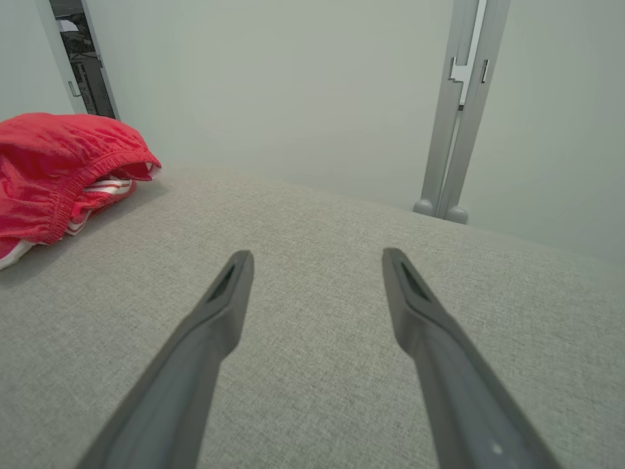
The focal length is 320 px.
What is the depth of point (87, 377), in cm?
18.9
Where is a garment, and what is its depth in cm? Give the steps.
Location: (32, 169)
Endpoints: (2, 122), (58, 241)
Apparent span = √((58 − 2)² + (241 − 122)²) = 132 px
Actual span ≈ 11.7 cm
Depth = focal length × actual span ÷ apparent span = 320 × 11.7 ÷ 132 = 28.4 cm
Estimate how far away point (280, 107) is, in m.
0.733
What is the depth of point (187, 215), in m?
0.351
